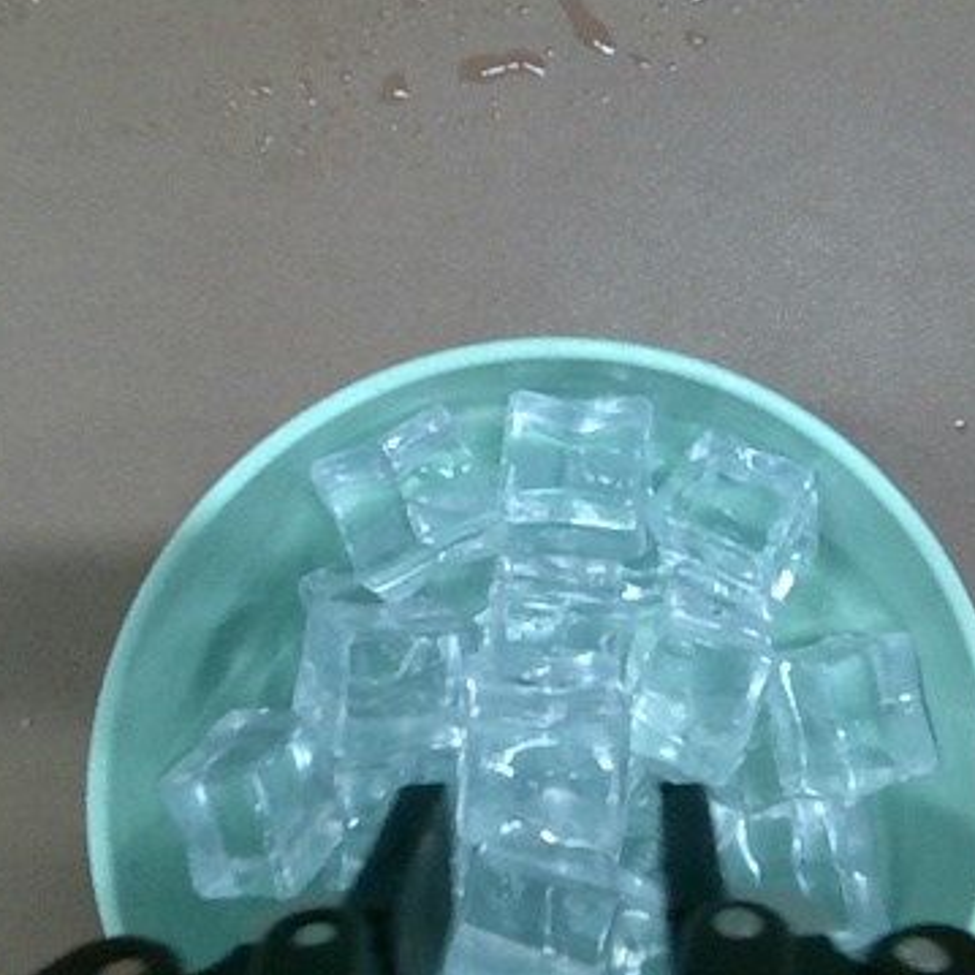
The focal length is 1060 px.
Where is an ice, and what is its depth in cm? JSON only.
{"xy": [251, 807], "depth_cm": 16.1}
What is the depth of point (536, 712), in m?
0.167
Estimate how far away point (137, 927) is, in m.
0.149
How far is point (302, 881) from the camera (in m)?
0.165
